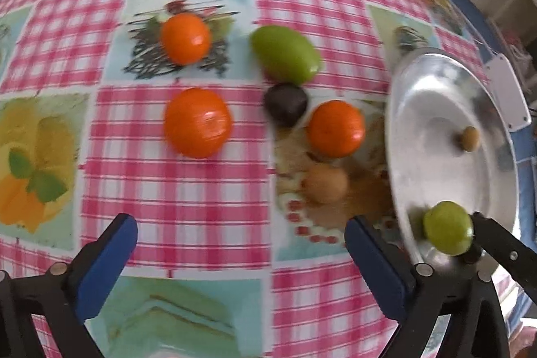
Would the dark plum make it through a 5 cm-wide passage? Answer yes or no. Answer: yes
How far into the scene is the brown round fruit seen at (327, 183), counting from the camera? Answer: 14 cm
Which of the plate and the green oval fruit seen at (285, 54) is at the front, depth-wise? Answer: the green oval fruit
